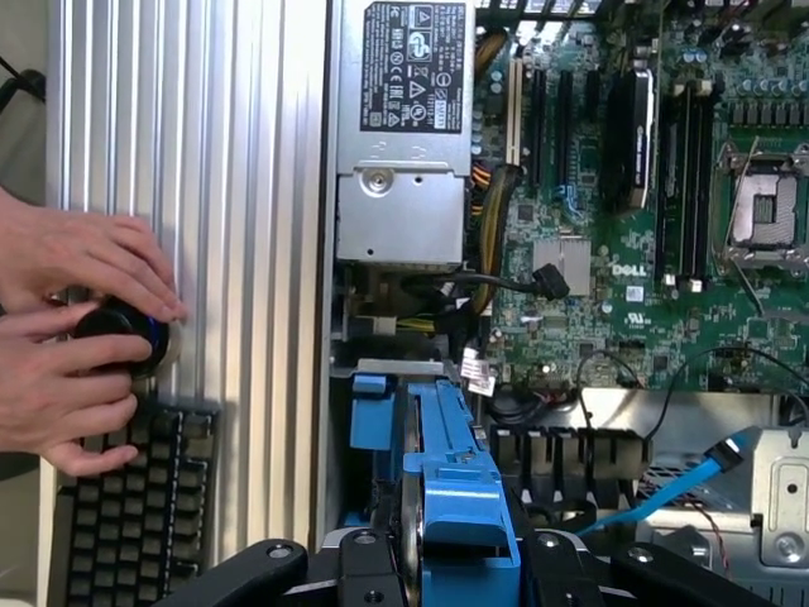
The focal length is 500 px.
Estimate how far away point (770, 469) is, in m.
0.308
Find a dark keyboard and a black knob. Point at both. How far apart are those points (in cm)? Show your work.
Dark keyboard: at (133, 546), depth ≈ 39.5 cm
Black knob: at (116, 316), depth ≈ 37.1 cm
Offset across the image ≈ 18.5 cm
Depth offset = 39.5 − 37.1 = 2.4 cm
Distance = √(offset across the image² + depth offset²) = √(18.5² + 2.4²) = 18.7 cm
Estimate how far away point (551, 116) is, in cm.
38.7
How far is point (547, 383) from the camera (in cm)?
39.4
